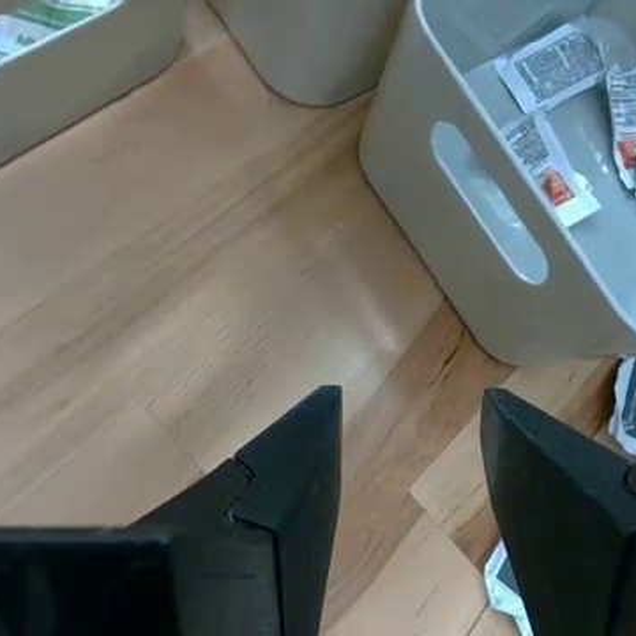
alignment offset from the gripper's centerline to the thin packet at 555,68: 0.083 m right and 0.077 m up
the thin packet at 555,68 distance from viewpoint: 0.273 m
